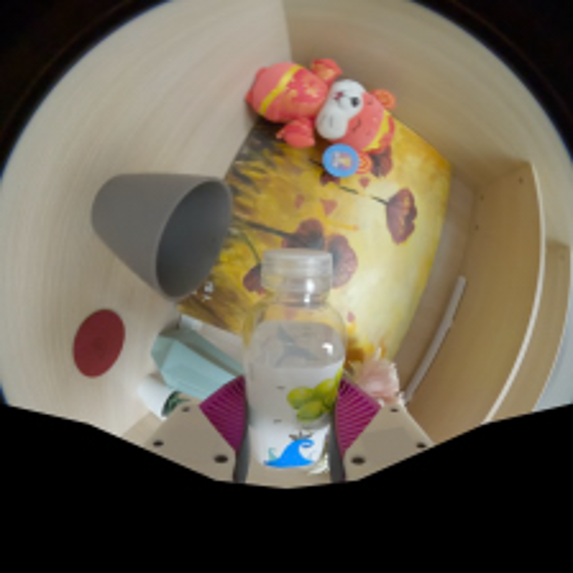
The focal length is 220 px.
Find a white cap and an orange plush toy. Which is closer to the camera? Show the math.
White cap: at (290, 269), depth ≈ 10.5 cm
Orange plush toy: at (305, 101), depth ≈ 22.1 cm
Comparison: 10.5 < 22.1
Closer to the camera: white cap
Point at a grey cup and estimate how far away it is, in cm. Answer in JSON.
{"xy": [170, 228], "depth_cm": 17.7}
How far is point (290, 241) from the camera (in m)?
0.328
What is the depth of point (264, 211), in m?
0.318
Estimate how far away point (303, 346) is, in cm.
10.0
